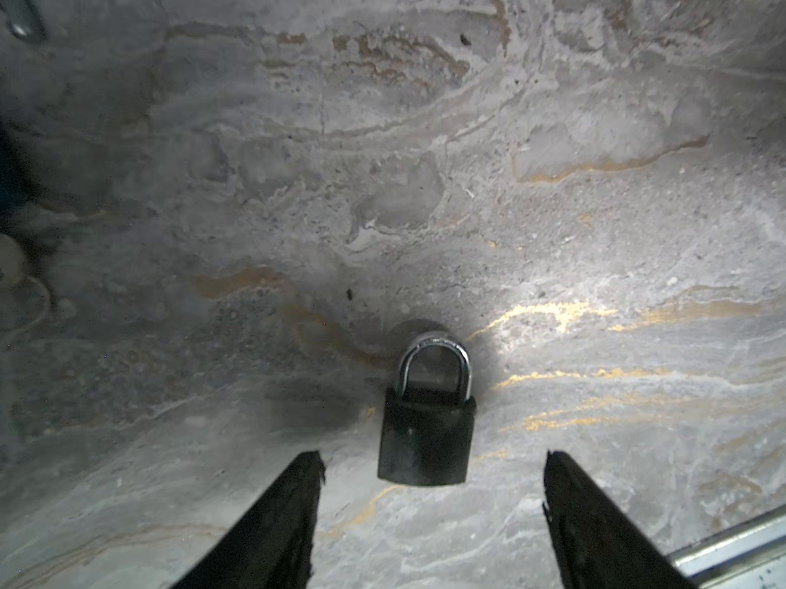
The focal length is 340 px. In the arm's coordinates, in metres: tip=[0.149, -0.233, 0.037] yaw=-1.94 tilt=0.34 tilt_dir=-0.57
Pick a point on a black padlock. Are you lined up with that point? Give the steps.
Black padlock: pixel (428, 418)
Spot straight below the gripper: (427, 435)
Error right in the image ≈ 0.001 m
Error up in the image ≈ 0.007 m
Image right, in the arm's axes = (cos(yaw), sin(yaw)) = (cos(-1.94), sin(-1.94)) = (-0.361, -0.933)
Image up, in the arm's axes = (-sin(yaw), cos(yaw)) = (0.933, -0.361)
Move = error right × image right + error up × image up = 0.001 × (-0.361, -0.933) + 0.007 × (0.933, -0.361) = (0.006, -0.003) m
Goal = tip + move = (0.149, -0.233) + (0.006, -0.003) = (0.155, -0.236) m
Length of the move = √(0.006² + (-0.003)²) = 0.007 m
Lined up (within 0.02 m)? 0.007 < 0.02, so yes
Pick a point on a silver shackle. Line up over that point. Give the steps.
Silver shackle: pixel (434, 338)
Spot straight below the gripper: (427, 435)
Error right in the image ≈ 0.004 m
Error up in the image ≈ 0.029 m
Image right, in the arm's axes = (cos(yaw), sin(yaw)) = (cos(-1.94), sin(-1.94)) = (-0.361, -0.933)
Image up, in the arm's axes = (-sin(yaw), cos(yaw)) = (0.933, -0.361)
Move = error right × image right + error up × image up = 0.004 × (-0.361, -0.933) + 0.029 × (0.933, -0.361) = (0.026, -0.014) m
Goal = tip + move = (0.149, -0.233) + (0.026, -0.014) = (0.175, -0.247) m
Length of the move = √(0.026² + (-0.014)²) = 0.030 m
Lined up before moving (within 0.02 m)? 0.030 ≥ 0.02, so no
